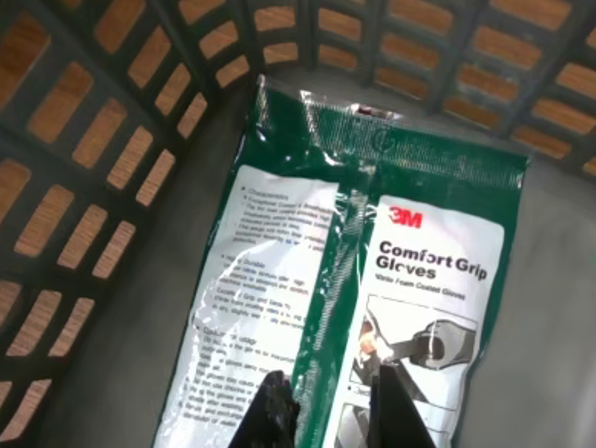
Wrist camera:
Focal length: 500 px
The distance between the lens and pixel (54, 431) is 23 cm.
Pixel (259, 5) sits 21 cm from the camera.
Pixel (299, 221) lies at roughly 23 cm from the camera.
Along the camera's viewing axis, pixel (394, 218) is 23 cm out.
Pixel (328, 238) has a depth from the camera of 23 cm.
